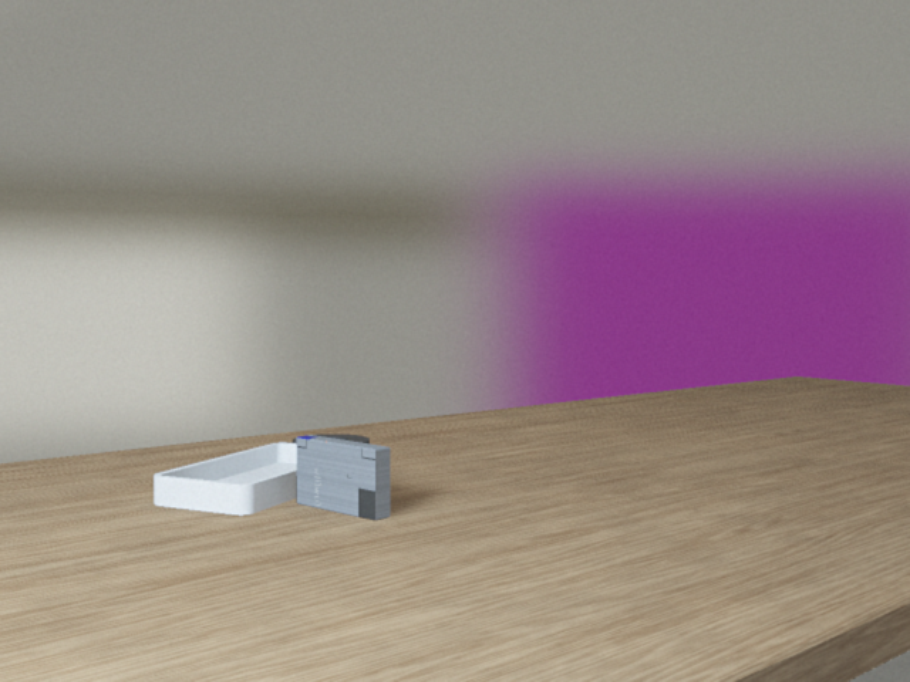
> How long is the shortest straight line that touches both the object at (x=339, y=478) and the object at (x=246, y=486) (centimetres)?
About 1.1 centimetres
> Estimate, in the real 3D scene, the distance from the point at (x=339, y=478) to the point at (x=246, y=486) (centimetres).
About 6.6 centimetres
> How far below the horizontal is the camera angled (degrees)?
About 4 degrees
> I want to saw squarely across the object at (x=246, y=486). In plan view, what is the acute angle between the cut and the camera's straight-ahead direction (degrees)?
About 67 degrees
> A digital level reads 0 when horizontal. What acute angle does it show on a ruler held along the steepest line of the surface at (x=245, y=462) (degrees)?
About 89 degrees
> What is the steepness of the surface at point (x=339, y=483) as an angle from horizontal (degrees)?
About 90 degrees
